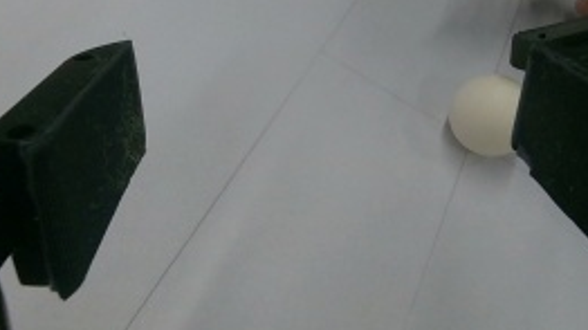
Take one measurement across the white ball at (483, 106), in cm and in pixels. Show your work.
Actual size ≈ 3.8 cm
Opposite edges: (476, 152), (489, 74)
Apparent size = sqrt((489 - 476)^2 + (152 - 74)^2) = 79 px
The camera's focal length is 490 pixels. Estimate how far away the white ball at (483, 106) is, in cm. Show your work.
Depth = focal length * actual size / apparent size = 490 * 3.8 / 79 = 23.6 cm
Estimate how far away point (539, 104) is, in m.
0.10
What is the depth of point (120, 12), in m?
0.24
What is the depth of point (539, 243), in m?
0.23
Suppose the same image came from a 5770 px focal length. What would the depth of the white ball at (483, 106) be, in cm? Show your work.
Depth = focal length * actual size / apparent size = 5770 * 3.8 / 79 = 277.5 cm
